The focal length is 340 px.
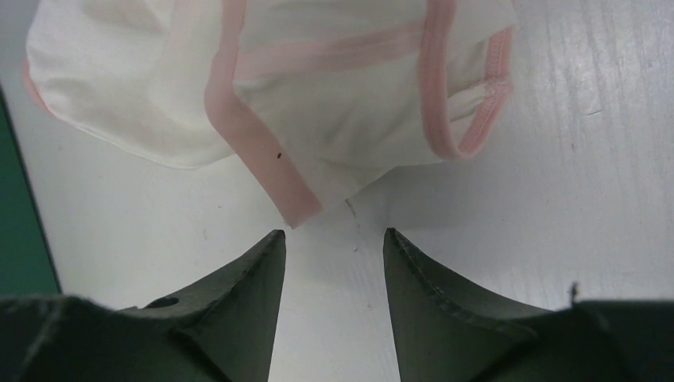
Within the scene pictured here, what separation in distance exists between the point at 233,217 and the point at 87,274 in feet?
0.552

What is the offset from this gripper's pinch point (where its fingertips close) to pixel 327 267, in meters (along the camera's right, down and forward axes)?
(-0.001, 0.023, 0.027)

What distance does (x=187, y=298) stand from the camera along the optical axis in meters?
0.075

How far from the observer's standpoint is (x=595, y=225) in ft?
0.397

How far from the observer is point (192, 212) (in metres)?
0.201

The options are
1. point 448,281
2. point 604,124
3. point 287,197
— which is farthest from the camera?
point 287,197

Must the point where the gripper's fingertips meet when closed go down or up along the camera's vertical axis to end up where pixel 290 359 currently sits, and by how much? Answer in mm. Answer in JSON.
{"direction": "down", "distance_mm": 88}

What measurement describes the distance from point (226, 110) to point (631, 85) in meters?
0.146

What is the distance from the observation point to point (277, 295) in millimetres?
128

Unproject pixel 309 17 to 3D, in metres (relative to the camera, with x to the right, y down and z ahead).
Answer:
(-0.009, -0.065, 0.129)

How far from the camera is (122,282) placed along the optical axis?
25.5 cm

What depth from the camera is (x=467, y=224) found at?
5.43 inches

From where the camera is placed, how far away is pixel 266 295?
0.348ft

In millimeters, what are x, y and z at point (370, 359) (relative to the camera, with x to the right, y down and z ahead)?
(21, 93, 186)

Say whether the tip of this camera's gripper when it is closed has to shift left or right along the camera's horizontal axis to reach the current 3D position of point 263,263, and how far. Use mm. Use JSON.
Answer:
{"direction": "left", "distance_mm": 19}

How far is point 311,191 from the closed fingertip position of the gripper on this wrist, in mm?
19

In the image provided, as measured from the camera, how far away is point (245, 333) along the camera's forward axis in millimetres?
83

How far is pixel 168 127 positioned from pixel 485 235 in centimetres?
16.2

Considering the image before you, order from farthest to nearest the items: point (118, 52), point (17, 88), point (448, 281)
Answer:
1. point (17, 88)
2. point (118, 52)
3. point (448, 281)

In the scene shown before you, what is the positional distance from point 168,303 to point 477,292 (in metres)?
0.068

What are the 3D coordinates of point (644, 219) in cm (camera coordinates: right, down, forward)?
(10.7, 1.1, 11.5)

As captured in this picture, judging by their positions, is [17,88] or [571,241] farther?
[17,88]

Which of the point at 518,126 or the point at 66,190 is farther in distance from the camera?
the point at 66,190

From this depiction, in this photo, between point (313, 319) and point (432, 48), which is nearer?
point (432, 48)

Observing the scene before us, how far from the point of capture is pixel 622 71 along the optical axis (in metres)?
0.105

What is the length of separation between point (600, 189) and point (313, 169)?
0.353ft

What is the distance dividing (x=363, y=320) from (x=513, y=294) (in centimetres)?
7.5
